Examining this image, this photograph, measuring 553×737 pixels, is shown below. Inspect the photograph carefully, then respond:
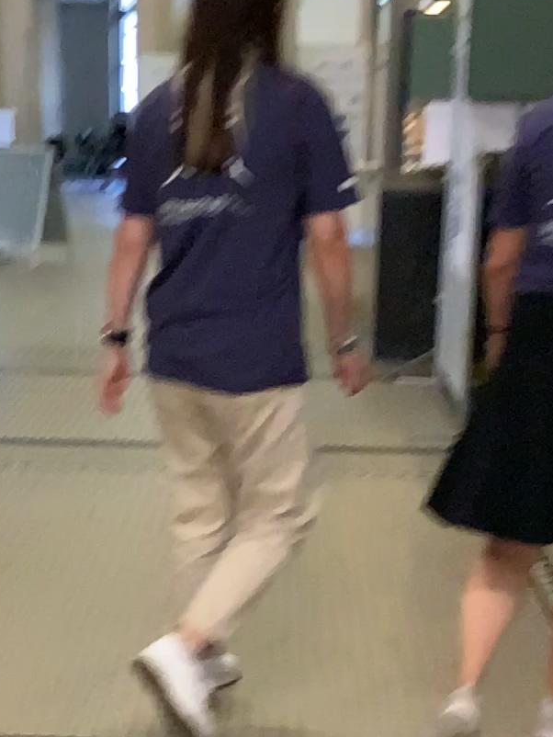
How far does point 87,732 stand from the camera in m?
3.21

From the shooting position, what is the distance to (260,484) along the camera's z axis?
329 centimetres

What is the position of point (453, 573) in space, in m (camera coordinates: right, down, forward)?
(0.53, 0.61, 4.35)

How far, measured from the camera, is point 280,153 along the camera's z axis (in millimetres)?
3036

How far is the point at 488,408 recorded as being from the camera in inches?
120

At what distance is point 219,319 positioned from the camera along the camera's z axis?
3.12 metres

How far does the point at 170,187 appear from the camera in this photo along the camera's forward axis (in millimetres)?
3162

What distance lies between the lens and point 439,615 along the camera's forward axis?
13.1 ft

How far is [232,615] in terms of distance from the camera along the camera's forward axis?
394cm

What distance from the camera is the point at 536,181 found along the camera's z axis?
3.03 meters
